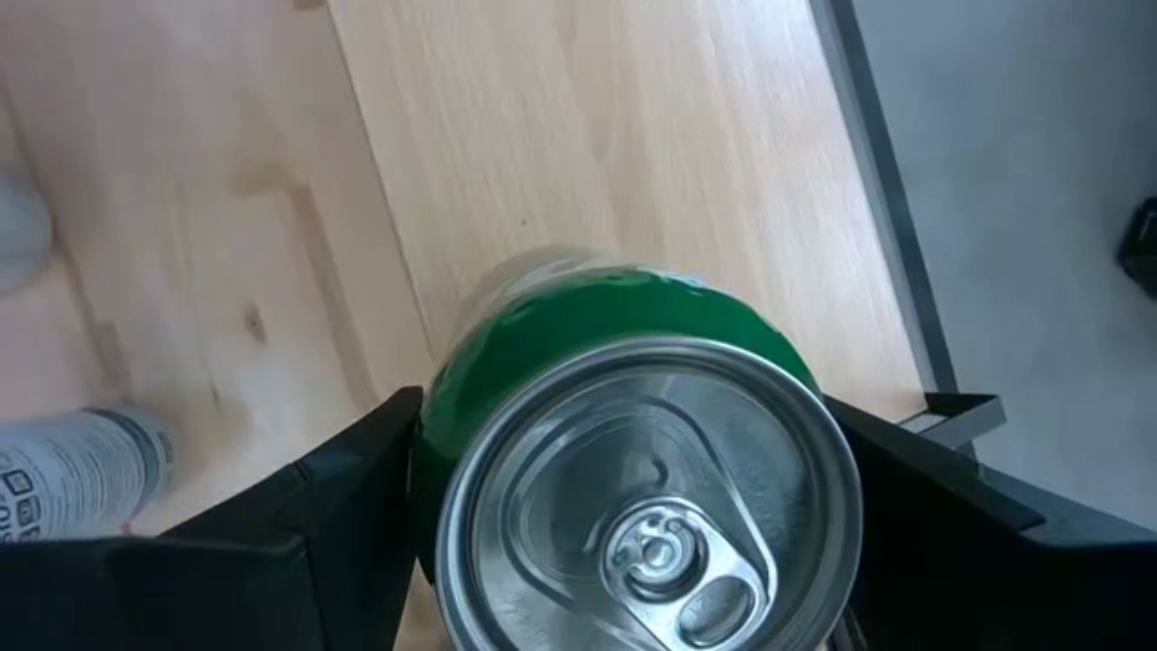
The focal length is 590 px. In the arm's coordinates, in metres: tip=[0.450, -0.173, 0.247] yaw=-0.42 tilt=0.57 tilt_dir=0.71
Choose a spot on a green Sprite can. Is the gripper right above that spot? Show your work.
Green Sprite can: pixel (644, 507)
Spot straight below the gripper: (631, 418)
Error right in the picture ≈ -0.012 m, after correcting for the viewing angle (in raw pixels, the point is right of the landing spot)
Error up in the picture ≈ -0.009 m
Picture right, in the arm's axes = (cos(yaw), sin(yaw)) = (cos(-0.42), sin(-0.42)) = (0.913, -0.408)
Picture up, in the arm's axes = (-sin(yaw), cos(yaw)) = (0.408, 0.913)
Move = error right * picture right + error up * picture up = -0.012 * (0.913, -0.408) + (-0.009) * (0.408, 0.913) = (-0.015, -0.003) m
Goal = tip + move = (0.450, -0.173) + (-0.015, -0.003) = (0.435, -0.176) m
Length of the move = sqrt((-0.015)^2 + (-0.003)^2) = 0.015 m
Lined up (within 0.02 m)? 0.015 < 0.02, so yes
